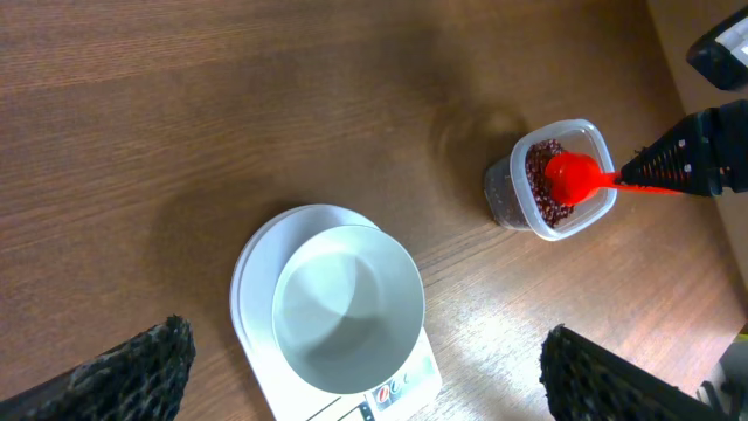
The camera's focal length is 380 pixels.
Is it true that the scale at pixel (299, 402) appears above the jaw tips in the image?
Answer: No.
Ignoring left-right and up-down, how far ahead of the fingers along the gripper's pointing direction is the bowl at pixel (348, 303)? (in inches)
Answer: Approx. 7.2 inches.
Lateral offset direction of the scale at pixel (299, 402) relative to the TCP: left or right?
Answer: Left.
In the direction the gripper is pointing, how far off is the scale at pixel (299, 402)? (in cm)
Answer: Approx. 13.6 centimetres.
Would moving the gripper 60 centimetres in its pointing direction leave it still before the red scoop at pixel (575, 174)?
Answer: No.
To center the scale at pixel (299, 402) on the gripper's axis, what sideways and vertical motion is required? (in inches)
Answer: Left: 2.4 inches / down: 8.0 inches.
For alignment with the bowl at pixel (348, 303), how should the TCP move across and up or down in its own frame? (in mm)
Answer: Left: 21 millimetres / down: 138 millimetres.
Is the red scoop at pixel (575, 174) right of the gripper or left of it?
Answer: Right.
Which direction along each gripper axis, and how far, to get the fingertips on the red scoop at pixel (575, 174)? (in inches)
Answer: Right: 8.8 inches / down: 3.0 inches / forward: 12.7 inches.
